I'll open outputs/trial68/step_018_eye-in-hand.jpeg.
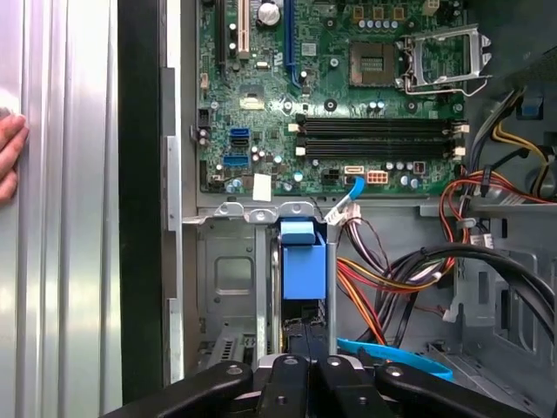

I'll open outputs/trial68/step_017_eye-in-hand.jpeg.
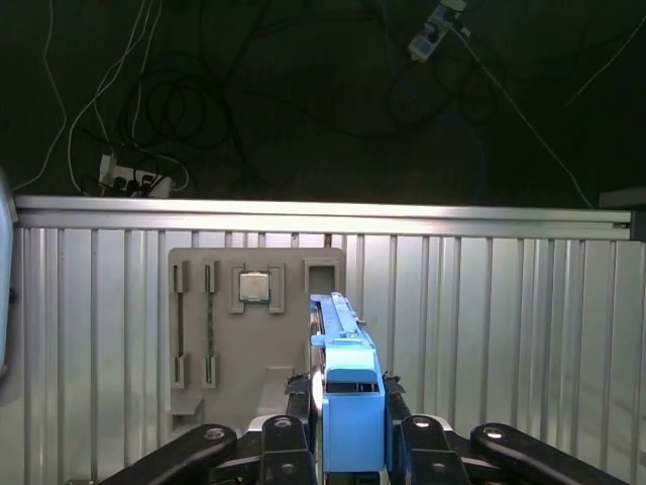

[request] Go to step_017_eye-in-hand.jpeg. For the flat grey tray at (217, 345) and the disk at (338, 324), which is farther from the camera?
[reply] the flat grey tray
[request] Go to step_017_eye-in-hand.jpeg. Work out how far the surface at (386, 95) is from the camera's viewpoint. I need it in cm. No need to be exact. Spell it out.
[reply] one hundred twenty-nine centimetres
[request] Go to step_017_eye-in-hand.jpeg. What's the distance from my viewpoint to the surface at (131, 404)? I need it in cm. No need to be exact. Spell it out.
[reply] forty-eight centimetres
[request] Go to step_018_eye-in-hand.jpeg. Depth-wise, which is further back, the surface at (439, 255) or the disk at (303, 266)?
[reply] the surface at (439, 255)
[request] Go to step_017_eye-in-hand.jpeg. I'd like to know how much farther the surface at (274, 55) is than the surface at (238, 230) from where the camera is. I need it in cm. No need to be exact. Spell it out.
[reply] eighty centimetres
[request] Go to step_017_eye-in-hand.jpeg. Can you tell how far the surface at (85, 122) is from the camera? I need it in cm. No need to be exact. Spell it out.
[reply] one hundred twenty-eight centimetres
